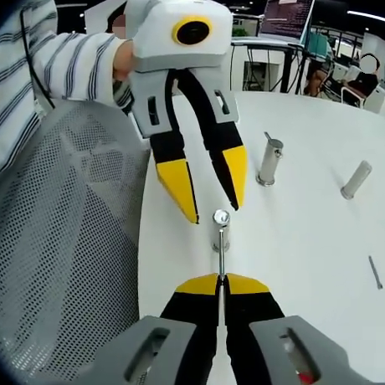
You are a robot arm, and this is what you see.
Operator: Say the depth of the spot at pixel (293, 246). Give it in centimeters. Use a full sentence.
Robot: The spot at pixel (293, 246) appears at a camera distance of 16.7 cm.
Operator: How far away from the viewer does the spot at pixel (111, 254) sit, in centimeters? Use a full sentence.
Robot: The distance from the camera to the spot at pixel (111, 254) is 19.6 cm.
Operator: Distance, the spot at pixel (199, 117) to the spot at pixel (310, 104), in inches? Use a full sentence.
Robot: The Euclidean distance from the spot at pixel (199, 117) to the spot at pixel (310, 104) measures 18.4 in.
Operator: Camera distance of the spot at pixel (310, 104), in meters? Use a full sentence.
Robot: The camera is separated from the spot at pixel (310, 104) by 0.394 m.
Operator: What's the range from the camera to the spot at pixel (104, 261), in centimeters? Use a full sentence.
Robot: Along the camera's viewing axis, the spot at pixel (104, 261) is 18.5 cm out.
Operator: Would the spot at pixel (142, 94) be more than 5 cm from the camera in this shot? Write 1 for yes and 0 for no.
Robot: 1
